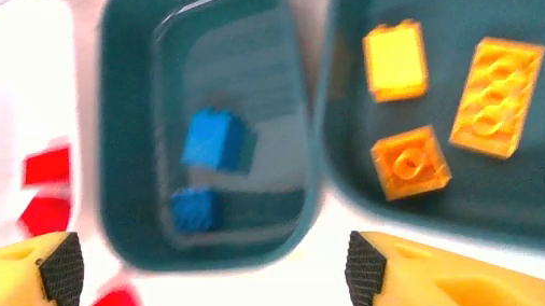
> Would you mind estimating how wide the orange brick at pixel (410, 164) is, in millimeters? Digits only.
37
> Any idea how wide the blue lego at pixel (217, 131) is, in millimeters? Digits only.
43
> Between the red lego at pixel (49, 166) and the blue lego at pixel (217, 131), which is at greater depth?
red lego
